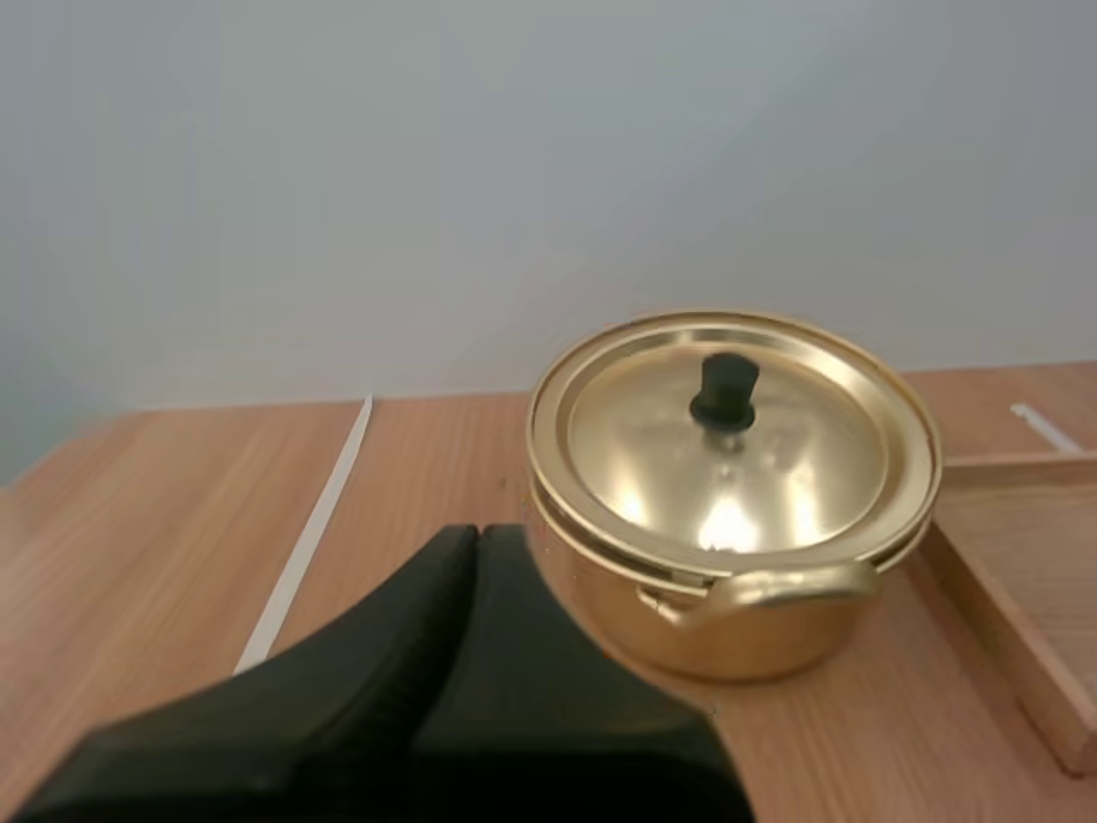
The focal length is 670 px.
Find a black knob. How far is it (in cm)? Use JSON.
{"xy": [722, 407], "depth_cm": 27.4}
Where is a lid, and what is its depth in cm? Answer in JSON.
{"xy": [713, 441], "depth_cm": 27.5}
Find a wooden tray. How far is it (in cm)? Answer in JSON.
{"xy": [1012, 544], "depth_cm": 31.9}
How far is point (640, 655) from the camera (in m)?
0.28
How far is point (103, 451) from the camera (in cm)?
46.3
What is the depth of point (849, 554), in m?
0.23
